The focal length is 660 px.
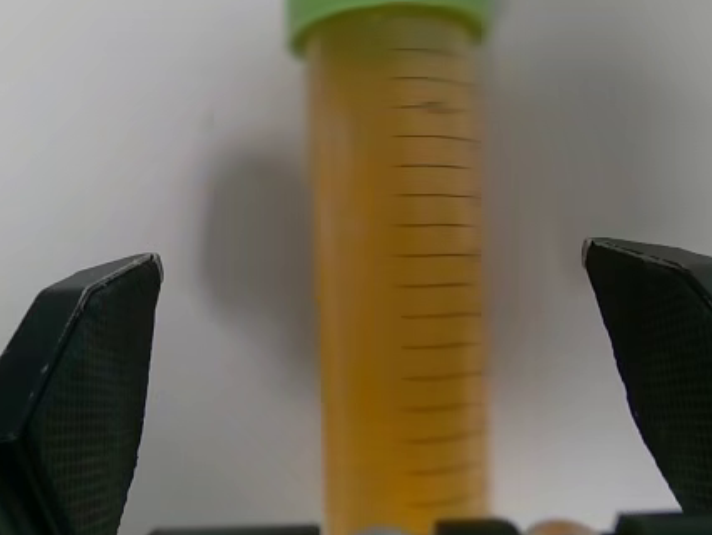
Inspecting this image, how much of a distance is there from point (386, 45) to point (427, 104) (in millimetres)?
11

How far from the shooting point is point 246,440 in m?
0.116

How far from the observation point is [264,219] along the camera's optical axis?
0.123 meters

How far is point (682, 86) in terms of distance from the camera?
123mm

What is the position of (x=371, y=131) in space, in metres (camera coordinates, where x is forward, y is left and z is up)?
(0.101, -0.002, 0.021)

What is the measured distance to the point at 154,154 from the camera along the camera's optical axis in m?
0.124

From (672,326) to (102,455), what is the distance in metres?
0.069

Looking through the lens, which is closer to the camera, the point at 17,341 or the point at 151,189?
the point at 17,341

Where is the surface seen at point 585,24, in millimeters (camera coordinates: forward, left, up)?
(123, -42, 45)

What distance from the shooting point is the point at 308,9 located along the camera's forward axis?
99 millimetres

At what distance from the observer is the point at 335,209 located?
0.103 m

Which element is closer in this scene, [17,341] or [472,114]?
[17,341]

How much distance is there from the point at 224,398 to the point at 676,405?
0.072 meters

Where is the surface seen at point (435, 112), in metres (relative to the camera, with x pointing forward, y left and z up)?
(0.102, -0.012, 0.024)

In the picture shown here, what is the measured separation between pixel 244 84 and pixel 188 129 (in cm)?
1.4

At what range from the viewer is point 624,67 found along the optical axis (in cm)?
12.3

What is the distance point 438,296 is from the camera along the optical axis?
0.100 meters

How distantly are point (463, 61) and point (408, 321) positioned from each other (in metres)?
0.042

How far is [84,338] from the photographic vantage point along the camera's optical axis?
0.235 ft
